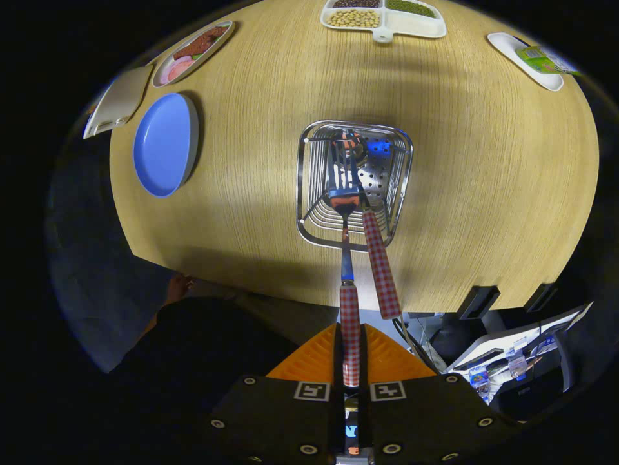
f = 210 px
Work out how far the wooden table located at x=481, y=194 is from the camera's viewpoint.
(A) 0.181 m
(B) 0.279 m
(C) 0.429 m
A
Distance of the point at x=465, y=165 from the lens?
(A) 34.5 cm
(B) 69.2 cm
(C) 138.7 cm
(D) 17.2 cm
D
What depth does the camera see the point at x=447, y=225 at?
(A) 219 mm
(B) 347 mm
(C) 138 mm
A
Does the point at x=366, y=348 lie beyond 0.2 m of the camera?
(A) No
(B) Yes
A
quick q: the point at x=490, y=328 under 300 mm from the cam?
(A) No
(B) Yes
A
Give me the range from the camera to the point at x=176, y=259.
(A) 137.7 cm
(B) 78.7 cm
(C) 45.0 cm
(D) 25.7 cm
C
